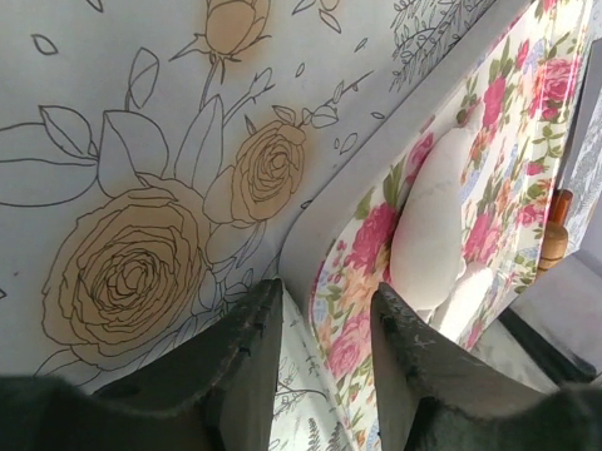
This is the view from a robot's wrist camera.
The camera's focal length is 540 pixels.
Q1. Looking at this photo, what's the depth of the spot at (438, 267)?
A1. ~192 mm

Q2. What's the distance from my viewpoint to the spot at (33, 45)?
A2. ~79 mm

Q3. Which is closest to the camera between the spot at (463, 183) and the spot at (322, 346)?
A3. the spot at (322, 346)

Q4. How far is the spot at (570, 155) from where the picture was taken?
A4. ~418 mm

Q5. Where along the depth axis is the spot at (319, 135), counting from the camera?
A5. ~143 mm

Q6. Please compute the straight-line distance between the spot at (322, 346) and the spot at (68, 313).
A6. ~100 mm

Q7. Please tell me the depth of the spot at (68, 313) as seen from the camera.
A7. ~102 mm

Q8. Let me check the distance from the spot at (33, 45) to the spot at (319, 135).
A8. ~77 mm

